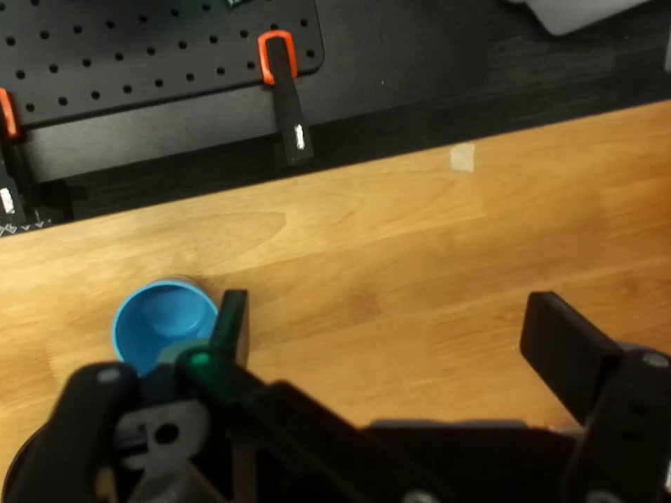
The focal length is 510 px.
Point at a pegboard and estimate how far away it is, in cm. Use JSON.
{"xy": [89, 58], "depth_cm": 40.4}
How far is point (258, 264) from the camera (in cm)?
45.6
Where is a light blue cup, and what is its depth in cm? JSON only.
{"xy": [166, 315], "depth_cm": 44.7}
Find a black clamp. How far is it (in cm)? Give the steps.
Position in the image: (275, 40)
Opposite edges: (272, 31), (297, 163)
Size in pixels = √((297 − 272)² + (163 − 31)²) = 134 px
Real size ≈ 11.1 cm
Distance from the camera = focal length × real size ÷ size in pixels = 510 × 11.1 ÷ 134 = 42.2 cm
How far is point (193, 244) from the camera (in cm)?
44.5
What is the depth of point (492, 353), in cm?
50.3
